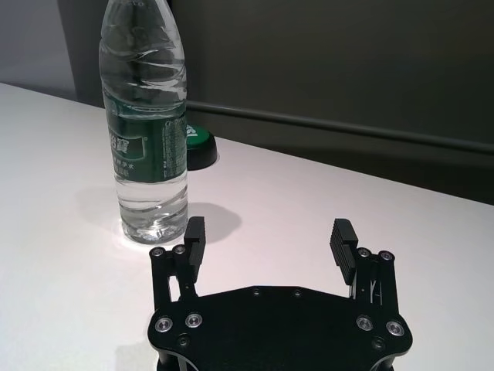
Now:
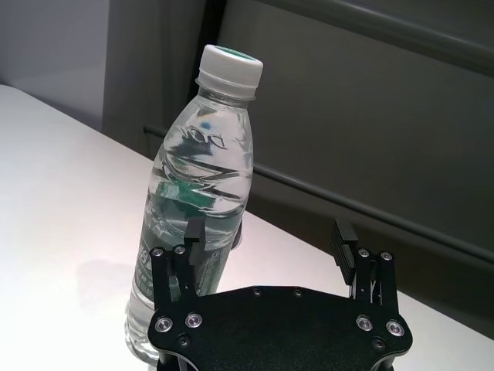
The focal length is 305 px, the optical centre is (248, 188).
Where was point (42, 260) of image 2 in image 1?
[39, 198]
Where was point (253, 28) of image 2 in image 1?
out of view
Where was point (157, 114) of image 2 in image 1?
hidden
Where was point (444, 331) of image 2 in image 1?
[407, 191]
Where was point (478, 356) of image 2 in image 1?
[436, 202]
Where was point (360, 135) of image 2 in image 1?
[321, 59]
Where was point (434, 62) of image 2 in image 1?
out of view
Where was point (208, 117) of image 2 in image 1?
out of view
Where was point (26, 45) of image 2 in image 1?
out of view
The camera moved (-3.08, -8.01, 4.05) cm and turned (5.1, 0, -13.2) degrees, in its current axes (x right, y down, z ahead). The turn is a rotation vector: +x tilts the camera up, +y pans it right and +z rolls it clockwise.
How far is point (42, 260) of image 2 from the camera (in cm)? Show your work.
Match in image 1: (39, 198)
Lens distortion: small
With the camera's turn undone = (39, 198) rotated by (-5.1, 0, 13.2) degrees = (39, 177)
Shift in y = 177 - 260 = -83 px
Pixels from centre = 177 - 188 = -11 px
Depth = (focal length * move down - pixels from centre * move ahead) / shift = (305 * (-8.01) - (-11) * 4.05) / (-83) = (-2443.05 - (-44.55)) / (-83) = -2398.5 / (-83) = 28.9 cm
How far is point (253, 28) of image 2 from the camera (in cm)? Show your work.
Match in image 1: out of view, so can't triangulate
Estimated depth ~ 75.8 cm
